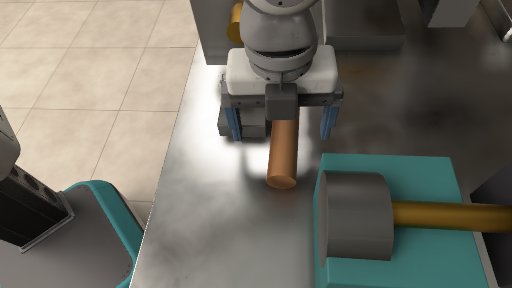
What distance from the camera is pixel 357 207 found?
24.9 cm

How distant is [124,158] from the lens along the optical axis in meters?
1.477

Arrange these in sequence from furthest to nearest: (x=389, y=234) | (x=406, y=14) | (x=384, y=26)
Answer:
(x=406, y=14)
(x=384, y=26)
(x=389, y=234)

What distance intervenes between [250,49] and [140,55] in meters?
1.799

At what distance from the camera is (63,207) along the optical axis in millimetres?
1023

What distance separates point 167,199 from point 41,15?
246.4 cm

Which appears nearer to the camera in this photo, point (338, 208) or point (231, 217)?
point (338, 208)

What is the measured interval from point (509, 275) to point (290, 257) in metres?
0.201

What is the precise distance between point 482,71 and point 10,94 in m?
2.180

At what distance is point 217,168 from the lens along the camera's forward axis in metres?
0.432

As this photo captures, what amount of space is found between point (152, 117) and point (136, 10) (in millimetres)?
995

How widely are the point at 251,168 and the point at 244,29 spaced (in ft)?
0.691

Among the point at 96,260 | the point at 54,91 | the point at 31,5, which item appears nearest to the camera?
the point at 96,260

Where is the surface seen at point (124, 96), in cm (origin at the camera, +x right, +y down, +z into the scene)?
(-71.9, -26.0, 170.1)

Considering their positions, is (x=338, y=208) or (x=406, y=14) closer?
(x=338, y=208)

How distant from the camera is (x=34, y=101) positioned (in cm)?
172.8

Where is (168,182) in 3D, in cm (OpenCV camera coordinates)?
(-12.0, 5.3, 42.5)

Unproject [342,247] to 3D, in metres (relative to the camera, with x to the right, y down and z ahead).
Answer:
(0.069, 0.083, 0.249)

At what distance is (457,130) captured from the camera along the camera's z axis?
0.439 m

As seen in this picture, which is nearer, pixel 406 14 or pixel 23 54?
pixel 406 14

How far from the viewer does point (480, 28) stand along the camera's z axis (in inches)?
21.73

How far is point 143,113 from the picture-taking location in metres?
1.624

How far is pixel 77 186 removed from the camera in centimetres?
109.9
